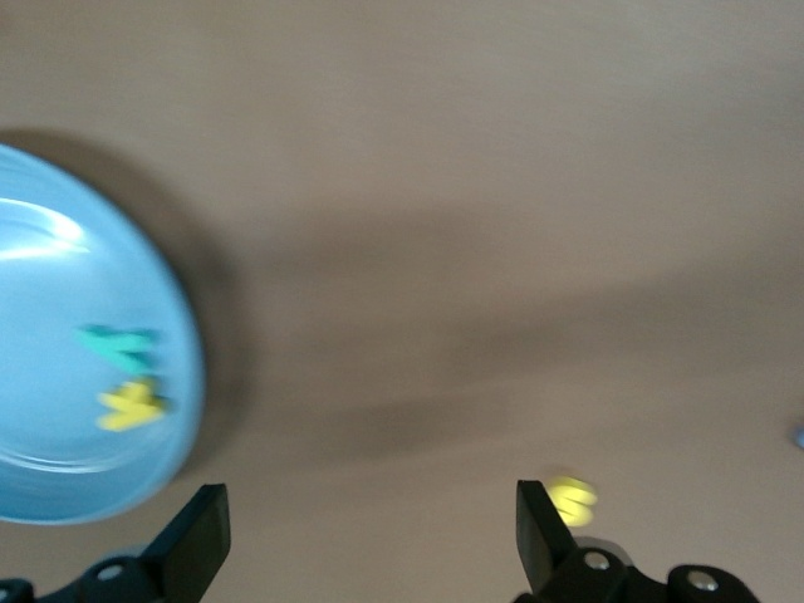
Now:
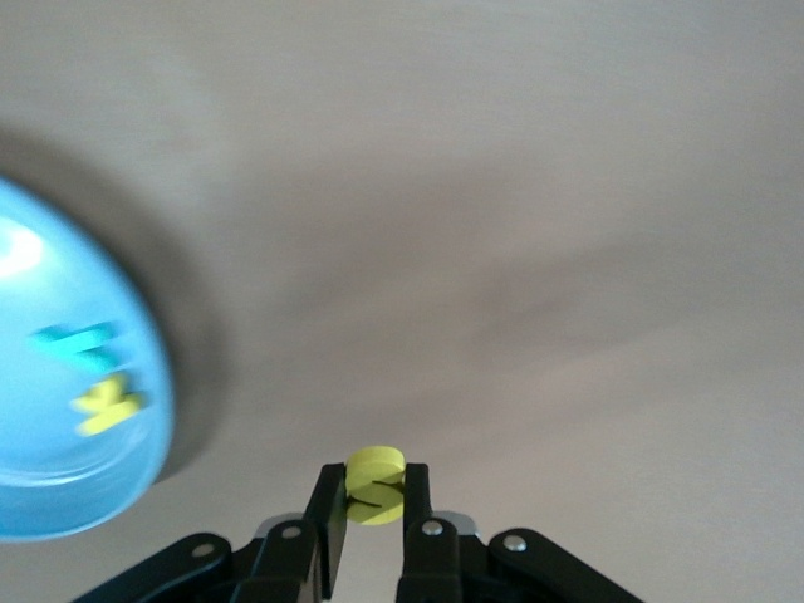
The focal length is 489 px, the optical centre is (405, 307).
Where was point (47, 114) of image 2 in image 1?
[143, 141]
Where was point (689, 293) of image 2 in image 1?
[679, 386]
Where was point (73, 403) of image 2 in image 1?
[100, 396]
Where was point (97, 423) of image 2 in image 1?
[118, 419]
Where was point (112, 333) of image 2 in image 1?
[154, 340]
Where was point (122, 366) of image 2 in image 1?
[157, 371]
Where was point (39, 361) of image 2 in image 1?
[78, 353]
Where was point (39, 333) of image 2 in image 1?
[86, 329]
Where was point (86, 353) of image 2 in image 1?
[124, 354]
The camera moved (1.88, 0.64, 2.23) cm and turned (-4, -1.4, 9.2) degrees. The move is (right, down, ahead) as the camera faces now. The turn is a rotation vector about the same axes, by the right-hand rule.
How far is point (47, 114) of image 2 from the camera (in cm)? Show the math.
Same point in image 1: (143, 141)
Lens distortion: small
Corrected for the turn = (143, 141) rotated by (4, 1.4, -9.2) degrees = (126, 149)
Shift in x = 126 - 47 = 79 px
Pixels from centre = 126 - 405 = -279 px
Depth = (focal length * move right - pixels from centre * move ahead) / shift = (489 * 1.88 - (-279) * 2.23) / 79 = (919.32 - (-622.17)) / 79 = 1541.49 / 79 = 19.5 cm
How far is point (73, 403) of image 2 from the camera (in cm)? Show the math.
Same point in image 1: (100, 396)
Lens distortion: small
Corrected for the turn = (100, 396) rotated by (4, 1.4, -9.2) degrees = (135, 405)
Shift in x = 135 - 73 = 62 px
Pixels from centre = 135 - 405 = -270 px
Depth = (focal length * move right - pixels from centre * move ahead) / shift = (489 * 1.88 - (-270) * 2.23) / 62 = (919.32 - (-602.1)) / 62 = 1521.42 / 62 = 24.5 cm
